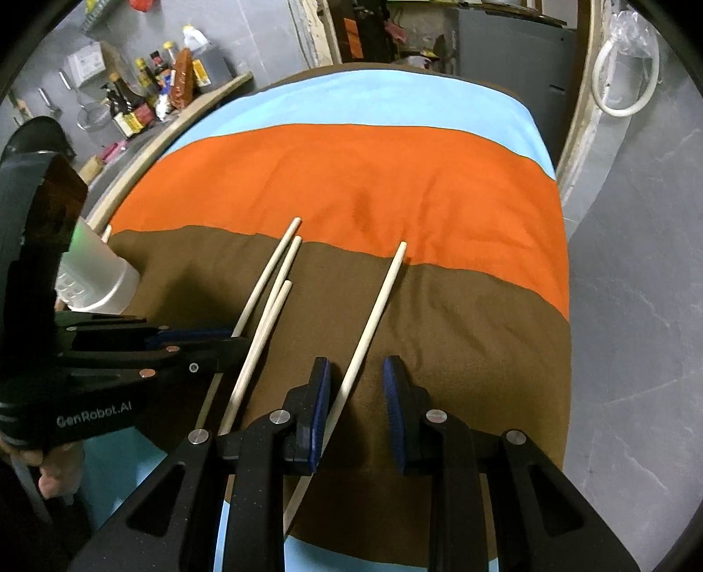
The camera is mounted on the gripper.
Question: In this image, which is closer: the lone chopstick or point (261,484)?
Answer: Point (261,484) is nearer.

